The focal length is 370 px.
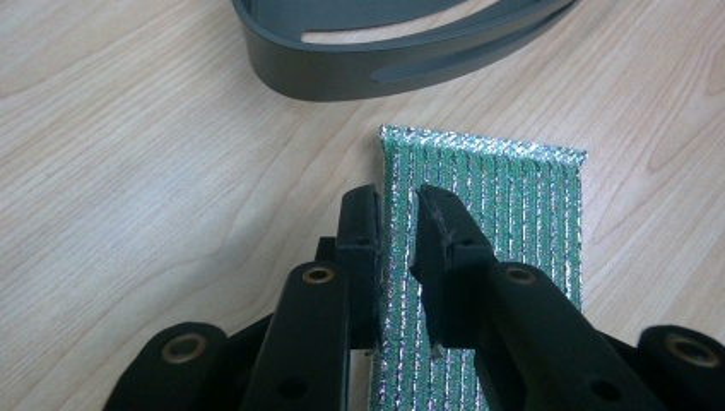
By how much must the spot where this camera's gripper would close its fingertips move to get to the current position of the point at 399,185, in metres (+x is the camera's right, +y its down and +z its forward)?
(0.005, -0.015, 0.035)

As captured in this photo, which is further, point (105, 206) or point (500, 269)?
point (105, 206)

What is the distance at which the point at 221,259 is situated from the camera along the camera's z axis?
15.1 cm

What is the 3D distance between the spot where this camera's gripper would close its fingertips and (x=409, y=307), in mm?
37

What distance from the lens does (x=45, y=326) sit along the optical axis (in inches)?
5.51

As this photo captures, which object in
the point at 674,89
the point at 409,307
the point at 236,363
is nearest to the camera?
the point at 236,363

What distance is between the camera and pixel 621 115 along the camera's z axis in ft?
0.601

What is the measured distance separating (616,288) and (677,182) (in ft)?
0.210

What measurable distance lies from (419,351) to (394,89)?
0.110 meters

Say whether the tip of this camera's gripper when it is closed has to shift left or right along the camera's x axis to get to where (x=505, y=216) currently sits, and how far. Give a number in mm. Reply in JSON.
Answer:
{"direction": "right", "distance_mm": 49}

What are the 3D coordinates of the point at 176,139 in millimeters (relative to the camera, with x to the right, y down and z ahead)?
(-79, -28, 157)

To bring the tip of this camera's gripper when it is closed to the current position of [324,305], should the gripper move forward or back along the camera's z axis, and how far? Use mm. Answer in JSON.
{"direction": "back", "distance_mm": 49}

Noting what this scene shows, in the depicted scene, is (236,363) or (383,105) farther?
(383,105)

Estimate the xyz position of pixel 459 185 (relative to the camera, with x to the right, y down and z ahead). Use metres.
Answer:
(0.040, -0.008, 0.153)

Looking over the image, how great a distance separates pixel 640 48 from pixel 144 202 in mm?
250

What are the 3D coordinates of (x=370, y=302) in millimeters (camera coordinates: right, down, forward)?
(2, 20, 77)

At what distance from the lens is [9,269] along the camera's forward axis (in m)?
0.142

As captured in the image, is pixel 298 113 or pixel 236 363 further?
pixel 298 113

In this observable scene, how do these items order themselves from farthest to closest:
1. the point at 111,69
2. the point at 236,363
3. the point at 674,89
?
the point at 674,89 → the point at 111,69 → the point at 236,363

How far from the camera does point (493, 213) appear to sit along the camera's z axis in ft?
0.501

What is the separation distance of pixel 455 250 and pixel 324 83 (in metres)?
0.100

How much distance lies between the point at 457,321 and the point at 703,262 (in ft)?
0.560

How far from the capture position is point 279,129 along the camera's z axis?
0.163 meters

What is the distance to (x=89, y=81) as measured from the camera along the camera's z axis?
0.156 m

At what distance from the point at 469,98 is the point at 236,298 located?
0.449 feet

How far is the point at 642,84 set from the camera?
188mm

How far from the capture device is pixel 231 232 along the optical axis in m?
0.153
